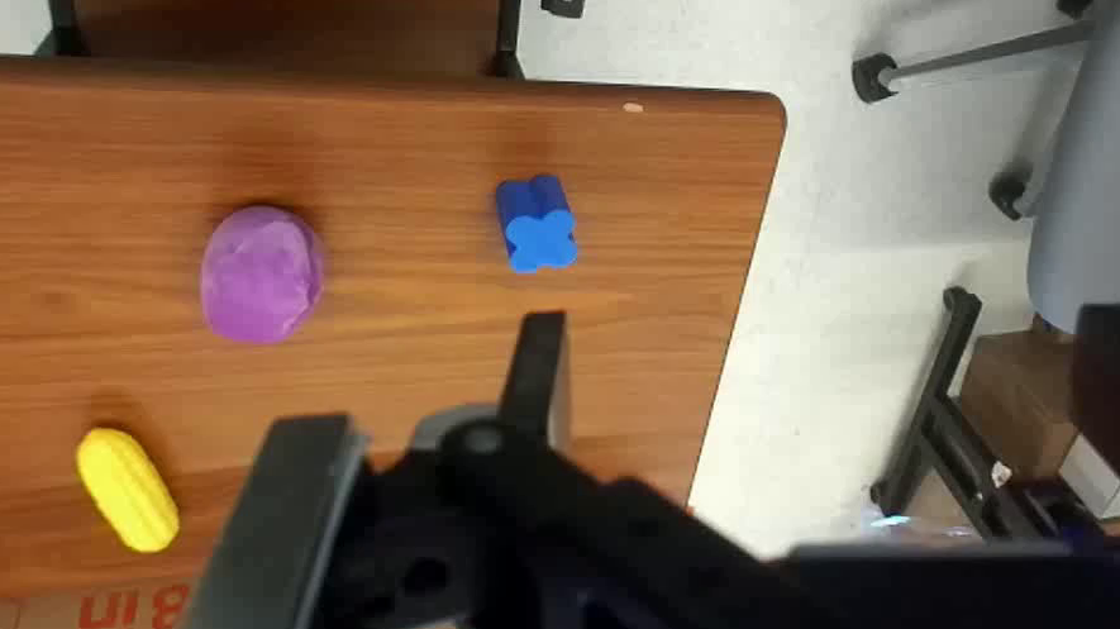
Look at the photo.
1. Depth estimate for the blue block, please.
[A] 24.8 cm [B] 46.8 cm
B
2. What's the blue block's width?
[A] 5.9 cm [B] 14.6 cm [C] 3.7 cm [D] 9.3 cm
C
